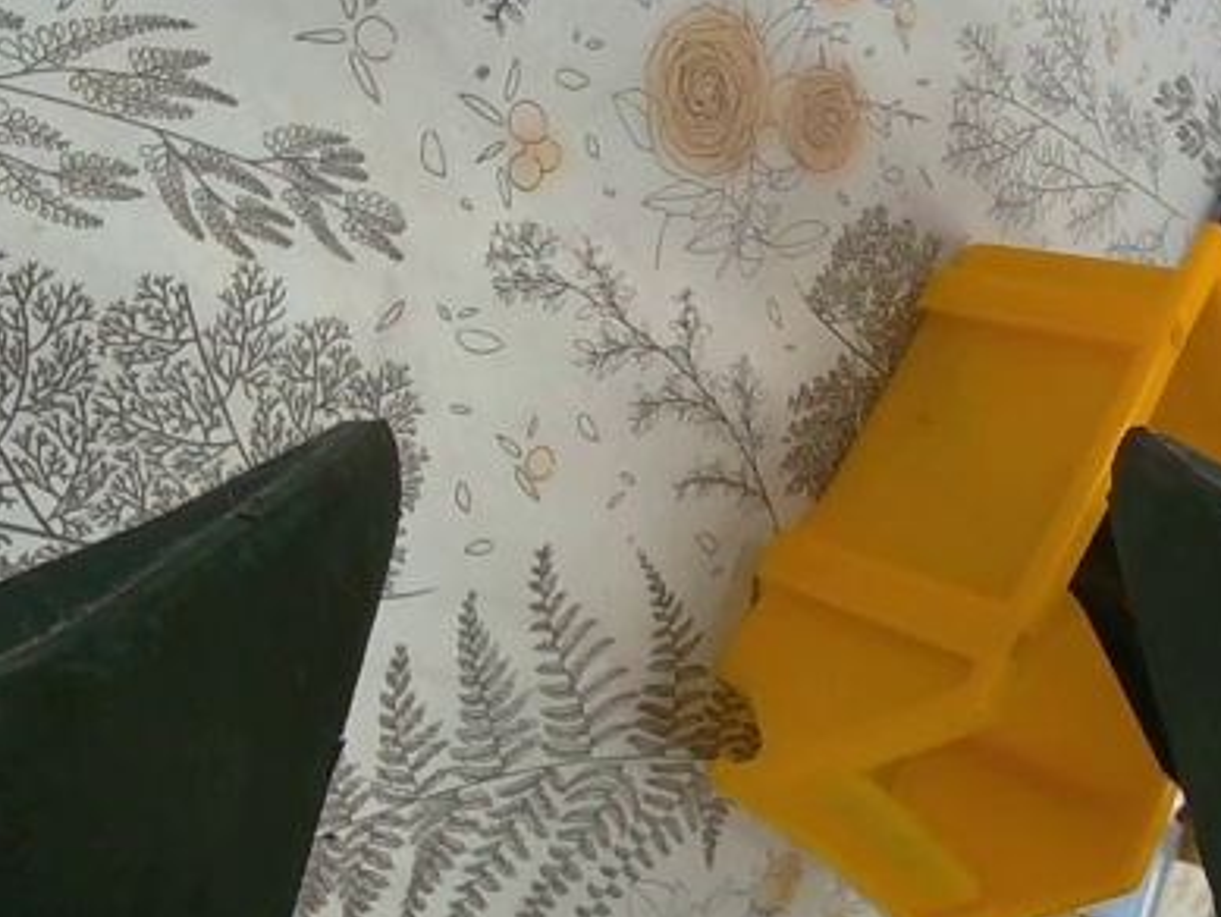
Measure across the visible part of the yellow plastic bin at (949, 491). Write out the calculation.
True size ≈ 18.1 cm
Opposite edges: (879, 903), (1134, 265)
Size in pixels = √((1134 - 879)² + (903 - 265)²) = 687 px
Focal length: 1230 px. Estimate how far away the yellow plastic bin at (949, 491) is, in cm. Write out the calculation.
Distance = focal length × true size / size in pixels = 1230 × 18.1 / 687 = 32.4 cm
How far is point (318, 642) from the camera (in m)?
0.124
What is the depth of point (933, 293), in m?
0.353
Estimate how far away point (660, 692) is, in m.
0.300
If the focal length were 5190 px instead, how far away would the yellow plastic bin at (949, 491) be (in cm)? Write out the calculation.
Distance = focal length × true size / size in pixels = 5190 × 18.1 / 687 = 136.7 cm
